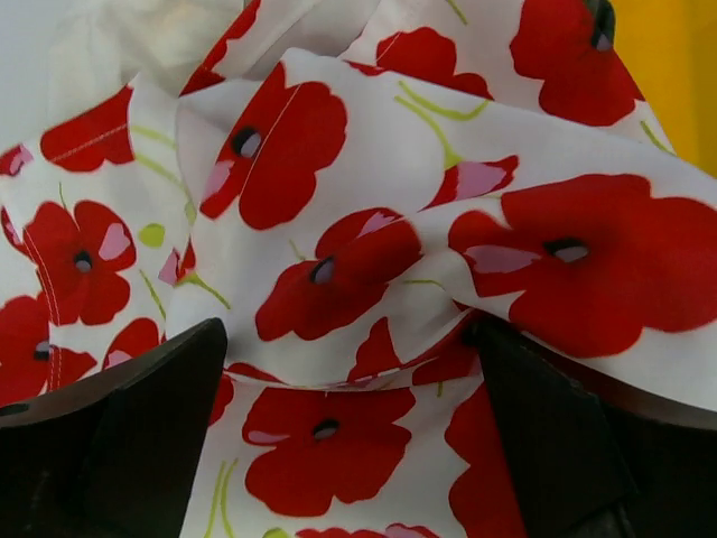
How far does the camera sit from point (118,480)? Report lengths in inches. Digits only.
3.3
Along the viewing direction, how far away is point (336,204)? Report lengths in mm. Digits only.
142
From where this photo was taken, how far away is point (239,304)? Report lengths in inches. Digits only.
5.6
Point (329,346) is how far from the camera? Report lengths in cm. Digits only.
13.4
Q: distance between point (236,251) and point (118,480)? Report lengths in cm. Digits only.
7.8
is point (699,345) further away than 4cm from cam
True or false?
True.
